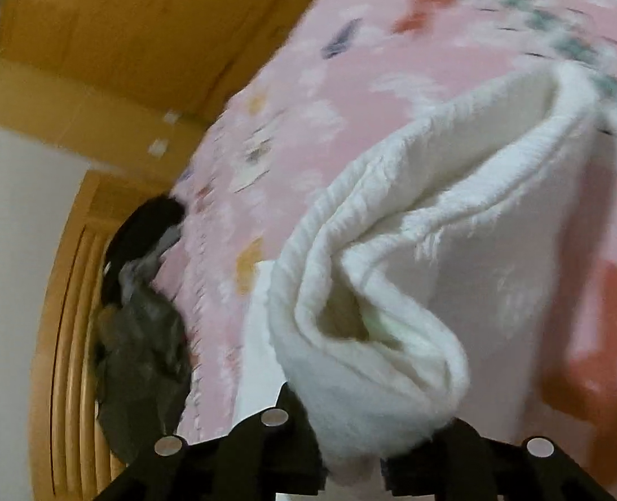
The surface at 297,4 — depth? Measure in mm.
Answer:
Approximately 1372 mm
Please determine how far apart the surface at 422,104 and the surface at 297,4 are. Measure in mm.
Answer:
Approximately 1390 mm
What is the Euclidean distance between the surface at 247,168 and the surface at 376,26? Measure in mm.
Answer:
Approximately 498 mm
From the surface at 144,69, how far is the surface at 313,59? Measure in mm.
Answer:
Approximately 1345 mm
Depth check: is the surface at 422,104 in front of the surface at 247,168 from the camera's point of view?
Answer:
Yes
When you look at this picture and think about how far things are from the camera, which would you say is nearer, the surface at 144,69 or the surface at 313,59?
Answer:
The surface at 313,59
